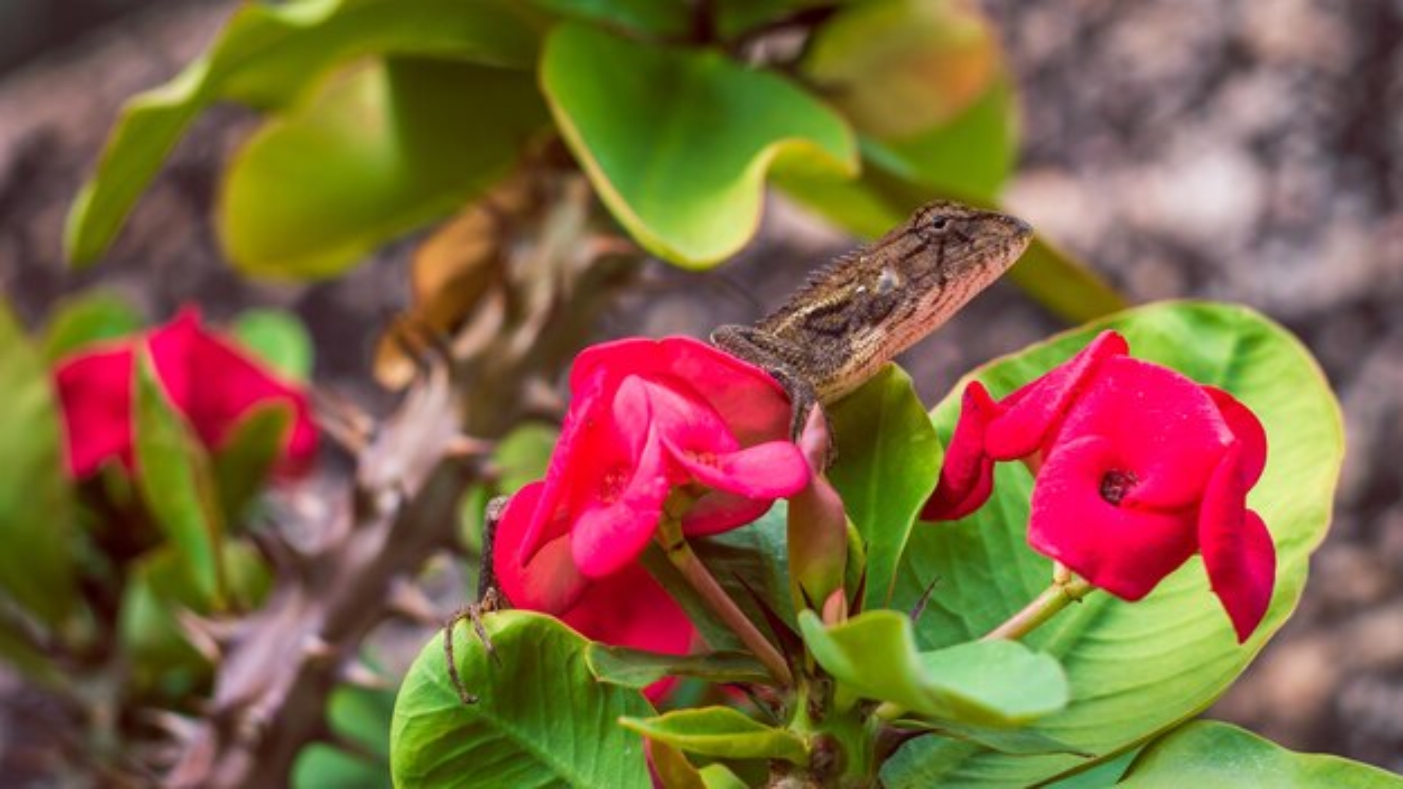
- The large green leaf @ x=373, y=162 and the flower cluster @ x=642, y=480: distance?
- 19.9 cm
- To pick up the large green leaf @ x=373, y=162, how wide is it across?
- 2.9 cm
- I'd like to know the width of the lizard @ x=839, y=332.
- 1.5 cm
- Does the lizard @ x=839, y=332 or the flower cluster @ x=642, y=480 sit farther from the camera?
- The lizard
